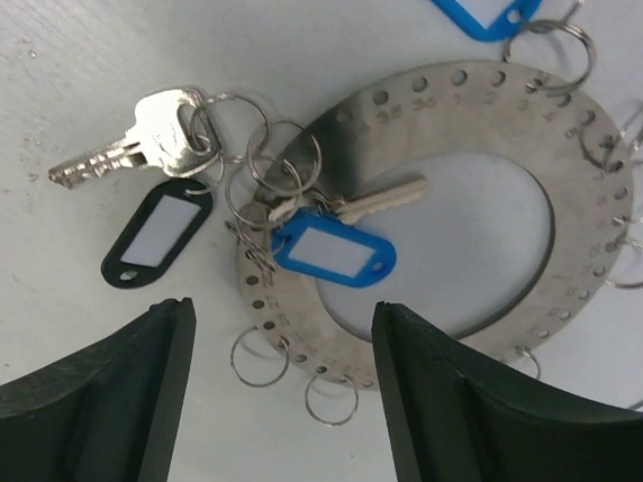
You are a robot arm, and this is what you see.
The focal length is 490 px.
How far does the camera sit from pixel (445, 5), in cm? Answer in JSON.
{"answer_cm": 13.1}
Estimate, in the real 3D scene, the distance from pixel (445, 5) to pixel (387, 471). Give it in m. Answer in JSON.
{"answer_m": 0.230}
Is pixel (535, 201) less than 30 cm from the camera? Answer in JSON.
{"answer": true}
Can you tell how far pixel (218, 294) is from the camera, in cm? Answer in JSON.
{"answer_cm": 17.8}
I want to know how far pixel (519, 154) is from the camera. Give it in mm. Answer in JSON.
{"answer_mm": 161}
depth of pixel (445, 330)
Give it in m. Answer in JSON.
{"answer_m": 0.206}
